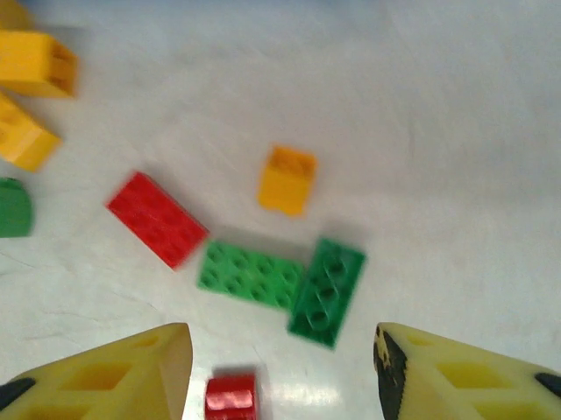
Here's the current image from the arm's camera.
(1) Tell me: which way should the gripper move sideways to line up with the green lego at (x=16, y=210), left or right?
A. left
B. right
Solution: A
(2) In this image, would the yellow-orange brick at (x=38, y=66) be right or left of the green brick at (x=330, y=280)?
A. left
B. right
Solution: A
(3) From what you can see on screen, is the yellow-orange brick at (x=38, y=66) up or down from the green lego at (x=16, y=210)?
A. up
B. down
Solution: A
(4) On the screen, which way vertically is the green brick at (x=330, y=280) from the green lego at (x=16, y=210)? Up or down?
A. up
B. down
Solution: B
